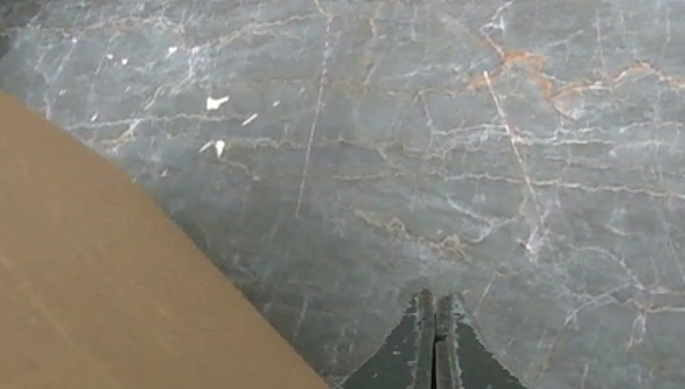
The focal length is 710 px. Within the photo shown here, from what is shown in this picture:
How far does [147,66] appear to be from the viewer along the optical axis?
35.6cm

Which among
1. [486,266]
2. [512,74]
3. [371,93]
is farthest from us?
[371,93]

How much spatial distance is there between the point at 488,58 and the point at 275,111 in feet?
0.304

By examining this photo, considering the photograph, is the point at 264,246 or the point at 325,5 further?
the point at 325,5

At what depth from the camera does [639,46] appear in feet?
0.855

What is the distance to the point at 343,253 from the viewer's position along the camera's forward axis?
26.6 centimetres

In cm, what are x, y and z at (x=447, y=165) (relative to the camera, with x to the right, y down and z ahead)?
(4.0, -1.1, 26.7)

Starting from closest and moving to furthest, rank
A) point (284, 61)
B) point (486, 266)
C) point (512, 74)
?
point (486, 266) < point (512, 74) < point (284, 61)

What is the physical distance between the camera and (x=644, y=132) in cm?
24.3

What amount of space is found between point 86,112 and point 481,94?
0.191 m

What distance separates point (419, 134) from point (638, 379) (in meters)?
0.124

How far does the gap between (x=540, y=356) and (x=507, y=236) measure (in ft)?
0.147

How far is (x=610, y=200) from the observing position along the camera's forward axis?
9.27 inches

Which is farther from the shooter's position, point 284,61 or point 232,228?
point 284,61

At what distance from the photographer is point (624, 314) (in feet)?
0.706

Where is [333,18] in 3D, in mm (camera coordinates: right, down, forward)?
(-3, -78, 327)

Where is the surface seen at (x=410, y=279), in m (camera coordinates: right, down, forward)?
(0.025, 0.030, 0.250)

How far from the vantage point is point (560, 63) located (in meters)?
0.270

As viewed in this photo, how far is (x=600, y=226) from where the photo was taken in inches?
9.14

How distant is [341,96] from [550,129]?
91mm

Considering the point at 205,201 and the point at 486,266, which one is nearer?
the point at 486,266

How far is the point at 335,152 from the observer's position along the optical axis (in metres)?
0.290
